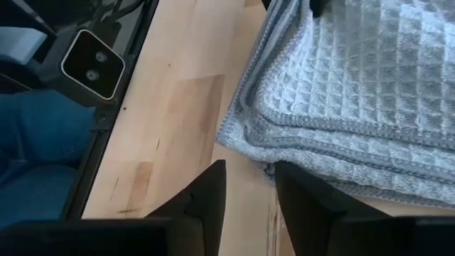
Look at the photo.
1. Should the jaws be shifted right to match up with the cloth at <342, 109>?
Yes
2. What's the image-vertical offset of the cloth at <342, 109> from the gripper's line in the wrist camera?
1.1 in up
